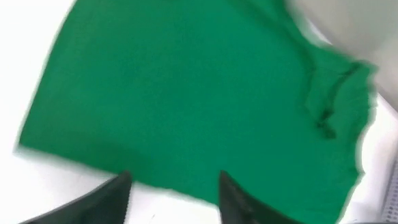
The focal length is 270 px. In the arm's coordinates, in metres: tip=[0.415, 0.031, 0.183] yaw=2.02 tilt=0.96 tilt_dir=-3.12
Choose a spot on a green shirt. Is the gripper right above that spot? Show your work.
Green shirt: at (190, 102)
Where the gripper would land: (98, 153)
Gap right in the picture ≈ 0.119 m
Gap up in the picture ≈ 0.065 m
Picture right, in the arm's axes = (cos(yaw), sin(yaw)) = (cos(2.02), sin(2.02)) = (-0.434, 0.901)
Picture up, in the arm's axes = (-sin(yaw), cos(yaw)) = (-0.901, -0.434)
Move = gap right × picture right + gap up × picture up = 0.119 × (-0.434, 0.901) + 0.065 × (-0.901, -0.434) = (-0.110, 0.079) m
Goal = tip + move = (0.415, 0.031) + (-0.110, 0.079) = (0.305, 0.110) m
Length of the move = √((-0.110)² + 0.079²) = 0.135 m
Lined up (within 0.02 m)? 0.135 ≥ 0.02, so no
